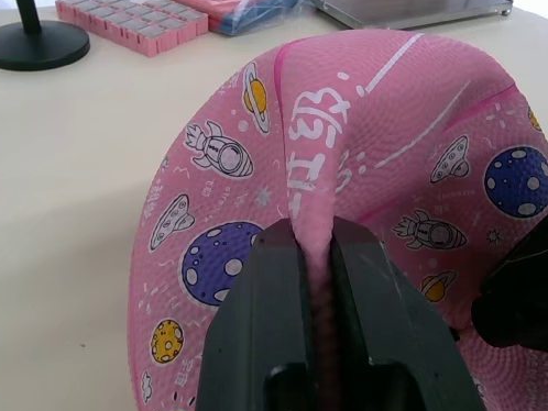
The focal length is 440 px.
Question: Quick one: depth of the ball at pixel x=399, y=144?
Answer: That's 12 centimetres.

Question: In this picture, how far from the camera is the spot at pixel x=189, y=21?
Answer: Its depth is about 48 centimetres.

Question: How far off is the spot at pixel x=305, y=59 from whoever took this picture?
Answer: I'd estimate 10 centimetres.

